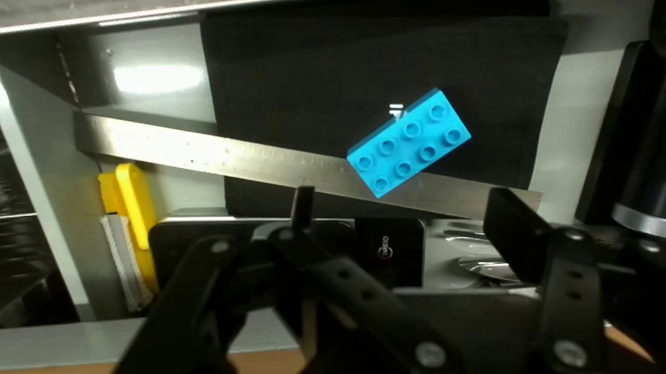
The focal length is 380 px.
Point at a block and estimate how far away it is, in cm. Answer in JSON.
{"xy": [408, 142], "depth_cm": 23.4}
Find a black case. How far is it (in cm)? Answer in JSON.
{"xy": [301, 89], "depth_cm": 23.9}
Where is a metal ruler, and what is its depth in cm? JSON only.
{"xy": [260, 161], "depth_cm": 24.6}
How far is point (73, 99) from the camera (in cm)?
25.9
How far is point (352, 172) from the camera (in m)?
0.249
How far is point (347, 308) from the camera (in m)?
0.081
